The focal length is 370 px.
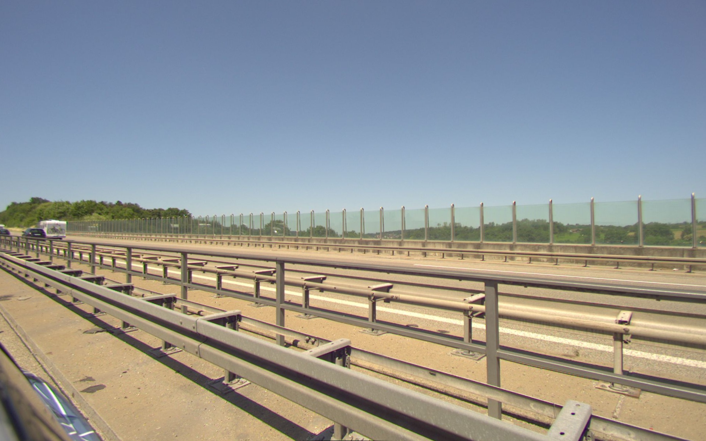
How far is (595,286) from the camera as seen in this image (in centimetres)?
1150

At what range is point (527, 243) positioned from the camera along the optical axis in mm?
21780

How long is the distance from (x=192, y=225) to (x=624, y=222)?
155ft

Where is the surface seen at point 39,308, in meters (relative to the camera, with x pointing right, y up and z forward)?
(-5.46, -1.53, 6.50)

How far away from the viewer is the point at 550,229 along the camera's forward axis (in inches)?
818

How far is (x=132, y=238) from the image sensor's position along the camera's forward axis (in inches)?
2405

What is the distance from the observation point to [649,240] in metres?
17.9

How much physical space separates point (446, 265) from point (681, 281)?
10.2 metres

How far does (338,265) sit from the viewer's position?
19.4 metres

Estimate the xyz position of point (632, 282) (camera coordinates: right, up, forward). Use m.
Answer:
(10.21, -2.21, 13.17)

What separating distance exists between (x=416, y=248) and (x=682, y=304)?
709 inches

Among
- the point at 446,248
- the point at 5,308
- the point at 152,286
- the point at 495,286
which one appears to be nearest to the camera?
the point at 5,308

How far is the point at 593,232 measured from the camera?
19451 millimetres

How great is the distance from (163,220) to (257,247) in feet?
84.8

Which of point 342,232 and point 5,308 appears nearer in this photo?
point 5,308

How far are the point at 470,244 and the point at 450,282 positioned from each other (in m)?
12.7

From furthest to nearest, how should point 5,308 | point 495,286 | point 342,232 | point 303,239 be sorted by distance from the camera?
point 303,239, point 342,232, point 495,286, point 5,308

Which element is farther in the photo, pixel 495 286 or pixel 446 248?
pixel 446 248

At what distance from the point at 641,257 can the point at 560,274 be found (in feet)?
17.0

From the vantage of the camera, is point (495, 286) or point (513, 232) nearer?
point (495, 286)

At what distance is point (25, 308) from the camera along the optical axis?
21.3 feet

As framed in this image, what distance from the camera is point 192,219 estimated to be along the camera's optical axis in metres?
50.1

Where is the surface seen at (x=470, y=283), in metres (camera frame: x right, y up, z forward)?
(3.95, -2.00, 11.74)
